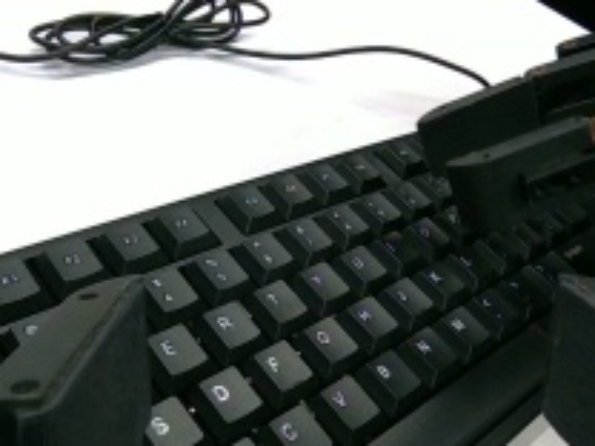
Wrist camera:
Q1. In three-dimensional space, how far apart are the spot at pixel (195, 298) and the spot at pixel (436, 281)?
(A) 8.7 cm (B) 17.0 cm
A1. (A) 8.7 cm

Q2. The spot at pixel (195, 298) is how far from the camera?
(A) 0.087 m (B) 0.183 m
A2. (B) 0.183 m

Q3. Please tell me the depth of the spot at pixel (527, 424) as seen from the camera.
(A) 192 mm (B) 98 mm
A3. (A) 192 mm

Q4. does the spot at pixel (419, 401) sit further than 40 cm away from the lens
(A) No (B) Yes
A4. (A) No

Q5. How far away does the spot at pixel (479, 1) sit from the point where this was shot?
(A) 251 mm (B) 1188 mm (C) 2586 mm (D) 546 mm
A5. (D) 546 mm

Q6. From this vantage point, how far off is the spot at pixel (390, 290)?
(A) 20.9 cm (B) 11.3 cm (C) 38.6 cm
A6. (A) 20.9 cm

